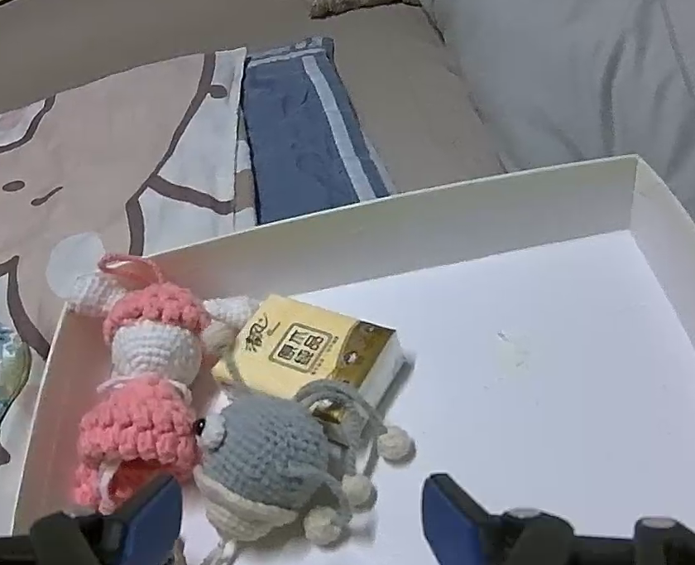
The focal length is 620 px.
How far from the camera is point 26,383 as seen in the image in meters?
0.323

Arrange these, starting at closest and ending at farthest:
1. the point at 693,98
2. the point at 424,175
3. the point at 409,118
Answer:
1. the point at 693,98
2. the point at 424,175
3. the point at 409,118

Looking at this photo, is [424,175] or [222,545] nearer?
[222,545]

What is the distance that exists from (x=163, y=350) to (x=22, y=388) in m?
0.117

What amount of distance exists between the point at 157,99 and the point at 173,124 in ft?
0.172

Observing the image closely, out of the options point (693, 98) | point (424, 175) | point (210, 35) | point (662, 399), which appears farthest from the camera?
point (210, 35)

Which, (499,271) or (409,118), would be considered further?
(409,118)

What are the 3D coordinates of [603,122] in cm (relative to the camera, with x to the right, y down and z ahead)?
(14.8, -9.4, 32.8)

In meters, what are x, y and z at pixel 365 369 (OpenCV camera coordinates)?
(0.008, 0.037, 0.262)

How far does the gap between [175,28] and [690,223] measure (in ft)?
2.073

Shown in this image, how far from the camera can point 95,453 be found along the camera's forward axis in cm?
23.8

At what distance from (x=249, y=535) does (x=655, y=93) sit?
302mm

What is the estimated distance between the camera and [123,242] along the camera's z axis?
39.5cm

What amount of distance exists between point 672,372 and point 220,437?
0.206 meters

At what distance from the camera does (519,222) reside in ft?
1.044

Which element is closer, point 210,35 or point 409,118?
point 409,118

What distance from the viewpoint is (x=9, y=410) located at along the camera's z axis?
0.311 metres

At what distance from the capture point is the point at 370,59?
56.5 cm

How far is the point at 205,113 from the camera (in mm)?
469

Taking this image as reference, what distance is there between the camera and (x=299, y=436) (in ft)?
0.742

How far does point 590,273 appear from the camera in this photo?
0.309 meters

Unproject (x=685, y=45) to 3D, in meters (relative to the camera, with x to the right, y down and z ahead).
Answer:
(0.189, -0.135, 0.289)

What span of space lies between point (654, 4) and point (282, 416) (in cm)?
33.1
